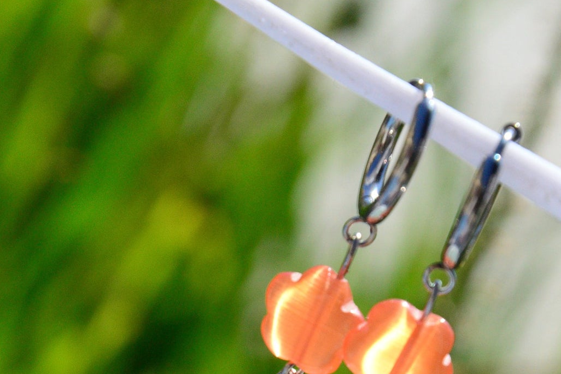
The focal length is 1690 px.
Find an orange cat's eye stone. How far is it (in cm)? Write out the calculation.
Pixel: (400, 354)
Opposite edges: (348, 337), (451, 370)
Size in the image = sqrt((451 - 348)**2 + (370 - 337)**2) = 108 px
True size ~ 1.2 cm
Depth = focal length * true size / size in the image = 1690 * 1.2 / 108 = 18.8 cm
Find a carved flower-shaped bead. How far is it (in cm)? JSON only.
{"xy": [310, 319], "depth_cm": 18.3}
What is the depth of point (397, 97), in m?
0.165
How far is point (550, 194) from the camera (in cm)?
15.7
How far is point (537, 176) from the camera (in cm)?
15.8
